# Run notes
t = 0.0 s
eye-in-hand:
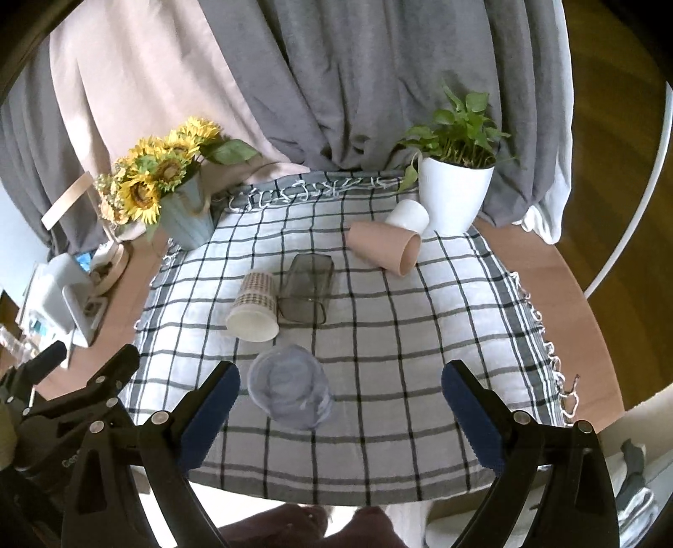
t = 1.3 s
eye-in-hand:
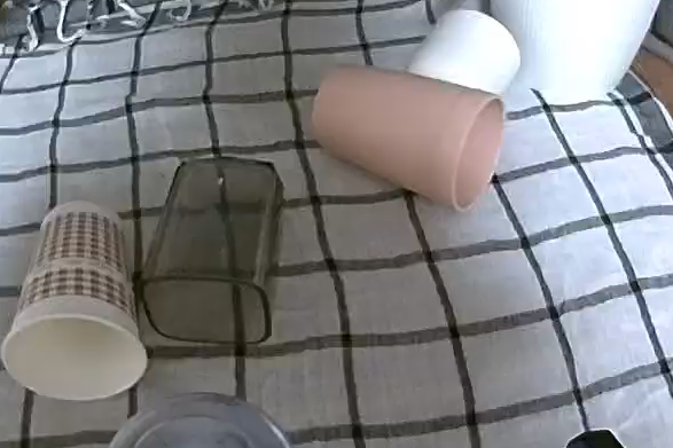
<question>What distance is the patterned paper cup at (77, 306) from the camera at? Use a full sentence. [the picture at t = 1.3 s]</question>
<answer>The distance from the camera to the patterned paper cup at (77, 306) is 32.6 cm.</answer>
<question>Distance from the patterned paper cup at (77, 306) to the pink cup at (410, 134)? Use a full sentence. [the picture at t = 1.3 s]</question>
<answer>The vector from the pink cup at (410, 134) to the patterned paper cup at (77, 306) has a length of 20.7 cm.</answer>
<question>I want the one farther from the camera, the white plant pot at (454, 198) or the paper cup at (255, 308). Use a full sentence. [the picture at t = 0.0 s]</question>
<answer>Between the white plant pot at (454, 198) and the paper cup at (255, 308), the more distant from the lens is the white plant pot.</answer>
